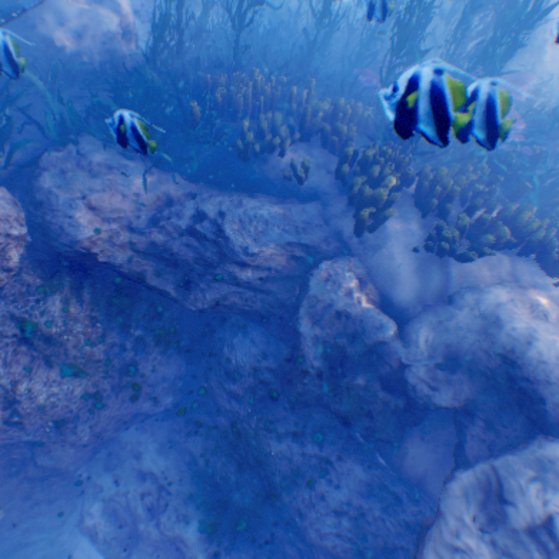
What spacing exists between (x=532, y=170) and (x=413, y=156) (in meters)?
4.22

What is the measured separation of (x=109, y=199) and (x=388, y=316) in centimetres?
471

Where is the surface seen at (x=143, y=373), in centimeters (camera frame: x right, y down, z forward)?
(-260, 177, 845)

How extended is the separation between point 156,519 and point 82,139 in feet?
24.8

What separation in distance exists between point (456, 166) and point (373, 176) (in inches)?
89.9

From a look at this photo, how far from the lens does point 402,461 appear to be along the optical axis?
7681 mm

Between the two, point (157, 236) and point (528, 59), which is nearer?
point (157, 236)

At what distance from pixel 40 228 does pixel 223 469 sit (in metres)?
5.85

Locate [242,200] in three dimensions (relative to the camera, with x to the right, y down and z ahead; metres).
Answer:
(-0.66, -1.33, 7.61)

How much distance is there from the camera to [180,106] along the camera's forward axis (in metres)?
8.33

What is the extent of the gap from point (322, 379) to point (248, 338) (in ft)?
5.27

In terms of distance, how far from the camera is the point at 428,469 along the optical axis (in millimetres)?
7433

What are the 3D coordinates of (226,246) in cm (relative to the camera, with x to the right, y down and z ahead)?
(-87, -53, 714)

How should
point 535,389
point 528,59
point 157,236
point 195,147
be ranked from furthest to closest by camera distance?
point 528,59, point 195,147, point 157,236, point 535,389

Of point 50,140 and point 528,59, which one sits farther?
point 528,59

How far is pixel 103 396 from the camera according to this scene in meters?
7.89

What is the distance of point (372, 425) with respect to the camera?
7.52m

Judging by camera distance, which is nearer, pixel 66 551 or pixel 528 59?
pixel 66 551

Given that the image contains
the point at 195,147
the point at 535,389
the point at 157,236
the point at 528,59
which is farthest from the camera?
the point at 528,59

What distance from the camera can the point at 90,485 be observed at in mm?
9429

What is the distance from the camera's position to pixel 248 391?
840cm

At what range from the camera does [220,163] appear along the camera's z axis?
324 inches

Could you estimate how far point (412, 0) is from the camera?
8.80 m
